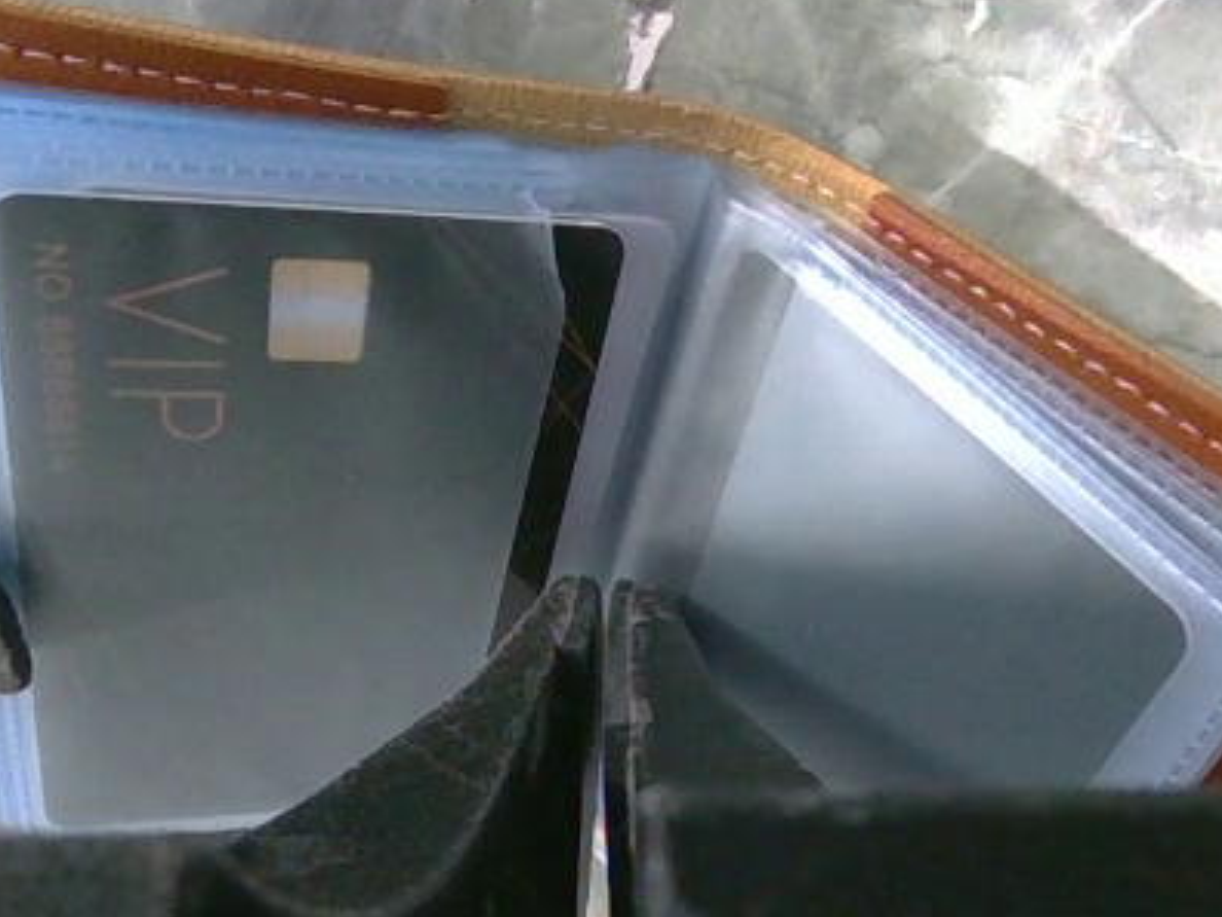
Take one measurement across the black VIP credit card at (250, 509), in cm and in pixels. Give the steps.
Physical size ≈ 5.4 cm
Edges: (16, 509), (560, 509)
Size in the image = 560 - 16 = 544 px
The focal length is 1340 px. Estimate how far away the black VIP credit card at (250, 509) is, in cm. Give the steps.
Distance from the camera = focal length * physical size / size in the image = 1340 * 5.4 / 544 = 13.3 cm
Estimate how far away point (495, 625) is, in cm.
15.6
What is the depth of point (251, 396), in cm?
12.7
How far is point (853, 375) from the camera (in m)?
0.129
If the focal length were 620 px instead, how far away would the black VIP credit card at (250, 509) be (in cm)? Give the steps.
Distance from the camera = focal length * physical size / size in the image = 620 * 5.4 / 544 = 6.2 cm
